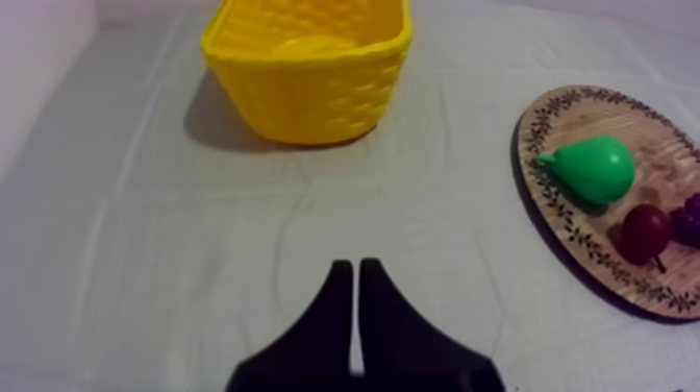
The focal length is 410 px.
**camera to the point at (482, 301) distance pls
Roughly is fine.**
About 0.30 meters.

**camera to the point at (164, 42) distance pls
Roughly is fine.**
About 0.55 meters.

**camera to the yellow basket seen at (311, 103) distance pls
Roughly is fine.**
About 0.34 meters.

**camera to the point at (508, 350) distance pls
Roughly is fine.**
About 0.27 meters.

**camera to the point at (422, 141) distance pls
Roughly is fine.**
About 0.41 meters.

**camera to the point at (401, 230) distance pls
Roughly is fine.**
About 0.34 meters.

